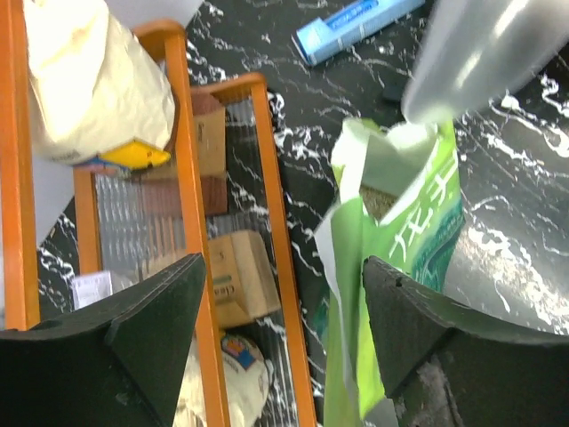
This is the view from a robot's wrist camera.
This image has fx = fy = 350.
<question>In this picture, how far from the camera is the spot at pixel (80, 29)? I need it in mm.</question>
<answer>217 millimeters</answer>
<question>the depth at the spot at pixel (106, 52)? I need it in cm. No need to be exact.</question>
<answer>24 centimeters</answer>
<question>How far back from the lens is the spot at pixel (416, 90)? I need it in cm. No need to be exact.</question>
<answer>13 centimeters</answer>
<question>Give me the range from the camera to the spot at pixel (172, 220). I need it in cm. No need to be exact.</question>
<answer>34 centimeters</answer>
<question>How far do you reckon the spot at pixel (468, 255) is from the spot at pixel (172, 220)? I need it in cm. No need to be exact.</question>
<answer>33 centimeters</answer>
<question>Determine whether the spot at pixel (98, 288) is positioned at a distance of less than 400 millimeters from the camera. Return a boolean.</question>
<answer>True</answer>
